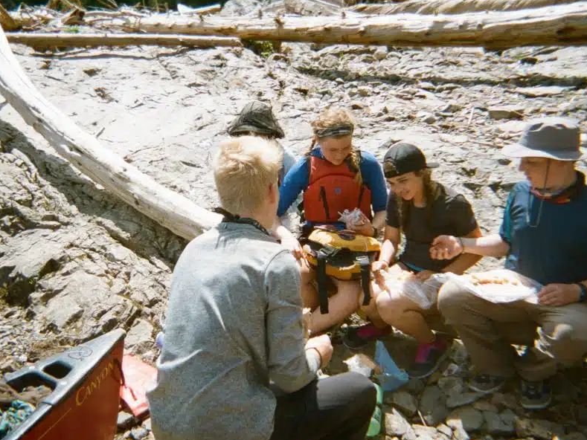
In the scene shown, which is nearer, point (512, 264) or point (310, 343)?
point (310, 343)

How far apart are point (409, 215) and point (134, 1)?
908 inches

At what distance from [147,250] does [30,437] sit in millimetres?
2507

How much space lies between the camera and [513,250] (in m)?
3.01

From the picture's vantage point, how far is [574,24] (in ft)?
20.0

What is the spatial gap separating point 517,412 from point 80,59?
7778 mm

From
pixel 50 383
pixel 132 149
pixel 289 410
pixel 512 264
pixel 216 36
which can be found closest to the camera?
pixel 289 410

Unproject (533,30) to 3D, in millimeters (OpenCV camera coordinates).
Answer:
(3017, -2396, 6396)

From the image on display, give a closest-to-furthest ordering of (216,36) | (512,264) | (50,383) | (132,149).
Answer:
(50,383)
(512,264)
(132,149)
(216,36)

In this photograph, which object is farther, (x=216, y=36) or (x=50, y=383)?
(x=216, y=36)

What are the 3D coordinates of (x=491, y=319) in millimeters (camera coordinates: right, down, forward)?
(1151, 580, 2963)

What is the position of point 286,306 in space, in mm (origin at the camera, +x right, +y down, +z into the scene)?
(-29, 322, 1834)

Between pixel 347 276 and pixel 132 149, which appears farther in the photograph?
pixel 132 149

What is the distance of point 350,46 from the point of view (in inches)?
342

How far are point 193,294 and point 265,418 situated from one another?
544mm

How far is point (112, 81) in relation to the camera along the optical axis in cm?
721

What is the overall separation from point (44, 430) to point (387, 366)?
2.02 m

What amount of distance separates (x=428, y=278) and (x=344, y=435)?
127cm

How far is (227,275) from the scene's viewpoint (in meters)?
1.80

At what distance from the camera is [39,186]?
16.6ft

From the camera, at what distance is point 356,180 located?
3.54m

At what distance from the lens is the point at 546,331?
272 cm

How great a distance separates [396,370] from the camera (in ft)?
10.4
